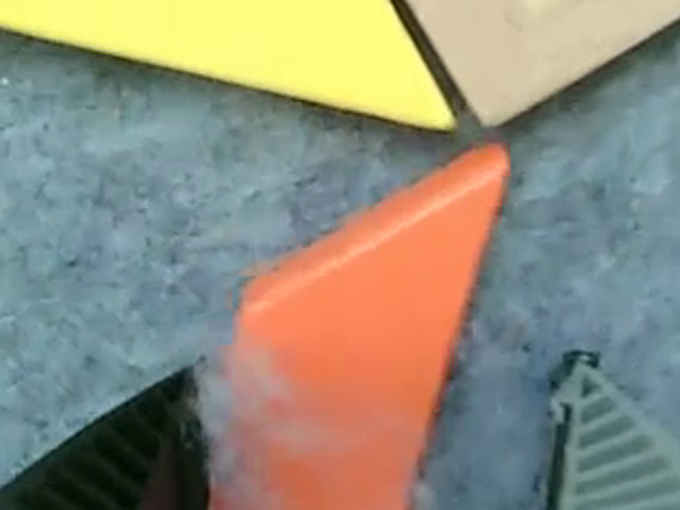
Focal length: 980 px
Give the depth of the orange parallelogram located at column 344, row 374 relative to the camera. 0.117 meters.
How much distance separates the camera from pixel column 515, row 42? 0.102 meters.
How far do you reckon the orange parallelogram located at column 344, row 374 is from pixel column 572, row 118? 0.039 meters.
